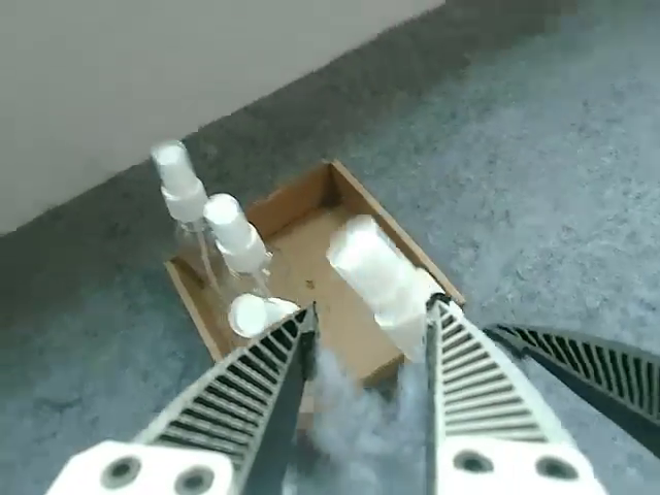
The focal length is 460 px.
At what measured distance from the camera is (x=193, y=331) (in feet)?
1.161

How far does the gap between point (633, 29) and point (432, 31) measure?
0.637 feet

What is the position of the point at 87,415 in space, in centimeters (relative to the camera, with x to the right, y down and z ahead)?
(-17.2, 11.9, 33.2)

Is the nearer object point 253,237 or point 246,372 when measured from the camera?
point 246,372

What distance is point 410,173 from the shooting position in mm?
400

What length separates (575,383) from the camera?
0.151 meters

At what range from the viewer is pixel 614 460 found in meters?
0.273

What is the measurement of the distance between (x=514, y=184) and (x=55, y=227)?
405 mm

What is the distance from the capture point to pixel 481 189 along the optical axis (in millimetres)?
382

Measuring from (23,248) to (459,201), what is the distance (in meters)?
0.385

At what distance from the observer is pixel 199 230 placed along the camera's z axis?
28.8 cm

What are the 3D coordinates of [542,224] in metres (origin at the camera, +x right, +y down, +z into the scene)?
(0.164, -0.017, 0.358)

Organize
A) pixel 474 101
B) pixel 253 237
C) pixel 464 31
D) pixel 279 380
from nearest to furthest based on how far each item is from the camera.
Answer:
pixel 279 380, pixel 253 237, pixel 474 101, pixel 464 31

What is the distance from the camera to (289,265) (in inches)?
14.53

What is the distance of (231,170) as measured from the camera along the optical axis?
0.431 meters

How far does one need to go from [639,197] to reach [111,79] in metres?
0.434

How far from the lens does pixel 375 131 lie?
0.430 metres

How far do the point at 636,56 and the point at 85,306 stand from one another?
539 mm

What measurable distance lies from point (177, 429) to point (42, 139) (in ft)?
1.306

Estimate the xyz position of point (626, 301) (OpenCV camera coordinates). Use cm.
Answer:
(20.3, 3.7, 31.9)

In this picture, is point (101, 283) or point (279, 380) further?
point (101, 283)

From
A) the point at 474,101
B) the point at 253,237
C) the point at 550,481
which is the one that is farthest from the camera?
the point at 474,101

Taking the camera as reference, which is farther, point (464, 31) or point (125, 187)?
point (464, 31)
